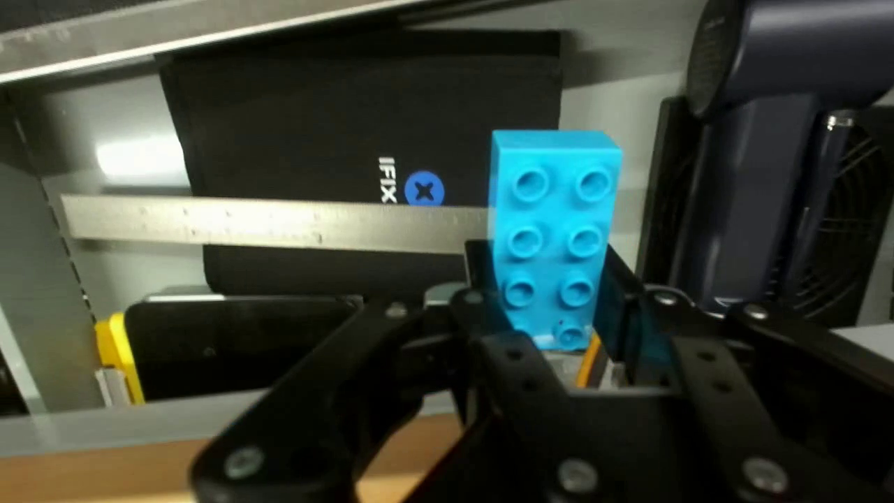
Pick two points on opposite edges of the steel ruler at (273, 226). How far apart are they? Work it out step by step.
Real span ≈ 2.6 cm
Endpoints: (273, 247), (274, 200)
Span in pixels = √((274 − 273)² + (247 − 200)²) = 47 px
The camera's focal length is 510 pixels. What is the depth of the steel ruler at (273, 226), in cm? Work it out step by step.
Distance from the camera = focal length × real span ÷ span in pixels = 510 × 2.6 ÷ 47 = 28.2 cm
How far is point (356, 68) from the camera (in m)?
0.27
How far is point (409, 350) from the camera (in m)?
0.11
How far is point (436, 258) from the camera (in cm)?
29.6
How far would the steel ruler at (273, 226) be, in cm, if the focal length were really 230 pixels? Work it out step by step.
Distance from the camera = focal length × real span ÷ span in pixels = 230 × 2.6 ÷ 47 = 12.7 cm
